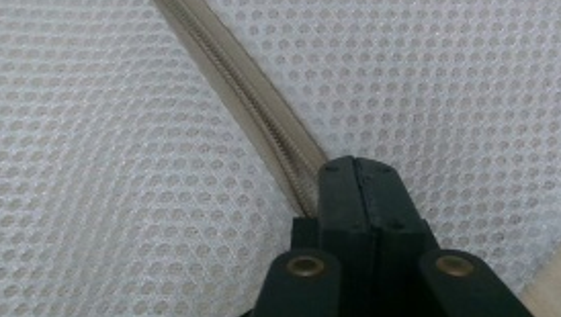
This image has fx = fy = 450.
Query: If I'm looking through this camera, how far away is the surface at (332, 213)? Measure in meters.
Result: around 0.077 m
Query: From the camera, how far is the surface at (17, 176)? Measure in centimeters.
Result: around 10.1 cm
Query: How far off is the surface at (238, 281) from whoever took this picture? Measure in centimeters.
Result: around 9.3 cm
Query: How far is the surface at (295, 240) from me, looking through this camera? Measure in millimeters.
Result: around 80 mm
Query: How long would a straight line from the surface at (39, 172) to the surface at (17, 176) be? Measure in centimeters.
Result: around 0.5 cm
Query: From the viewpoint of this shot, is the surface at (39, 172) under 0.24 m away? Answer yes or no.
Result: yes
